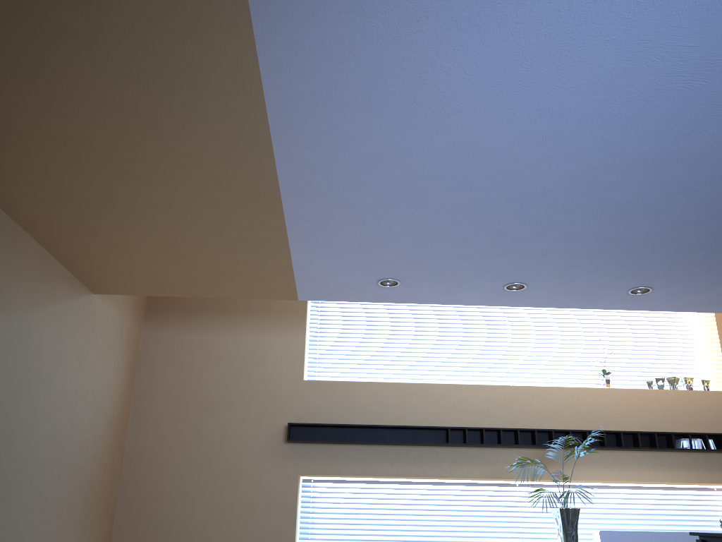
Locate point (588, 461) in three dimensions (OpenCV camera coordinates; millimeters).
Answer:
(2785, 2134, 7656)

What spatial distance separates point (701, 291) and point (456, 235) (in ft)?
9.06

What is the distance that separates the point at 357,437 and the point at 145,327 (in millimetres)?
3054

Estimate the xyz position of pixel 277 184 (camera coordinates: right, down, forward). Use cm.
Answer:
(-56, -69, 420)

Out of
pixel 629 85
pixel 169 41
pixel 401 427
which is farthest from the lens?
pixel 401 427

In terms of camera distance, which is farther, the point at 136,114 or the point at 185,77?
the point at 136,114

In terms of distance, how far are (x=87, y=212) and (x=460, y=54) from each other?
120 inches

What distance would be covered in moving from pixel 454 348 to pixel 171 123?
5.69m

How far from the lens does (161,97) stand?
3.33m

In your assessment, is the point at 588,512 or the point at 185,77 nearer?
the point at 185,77

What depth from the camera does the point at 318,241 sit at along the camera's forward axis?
16.6 ft

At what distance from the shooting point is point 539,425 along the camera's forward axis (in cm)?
778

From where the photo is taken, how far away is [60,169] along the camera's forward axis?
4054mm

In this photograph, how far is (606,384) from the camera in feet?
26.3

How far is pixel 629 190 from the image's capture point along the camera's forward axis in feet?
13.7

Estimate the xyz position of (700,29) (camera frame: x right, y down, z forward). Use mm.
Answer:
(1524, -1155, 2806)

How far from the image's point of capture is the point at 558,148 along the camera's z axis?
3.73 m

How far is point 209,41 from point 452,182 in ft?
6.02

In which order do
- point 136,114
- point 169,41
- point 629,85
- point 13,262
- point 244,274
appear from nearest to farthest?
point 169,41 < point 629,85 < point 136,114 < point 13,262 < point 244,274

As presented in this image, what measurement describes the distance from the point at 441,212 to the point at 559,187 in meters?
0.84

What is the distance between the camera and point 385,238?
196 inches

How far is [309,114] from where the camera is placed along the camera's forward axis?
11.3 feet
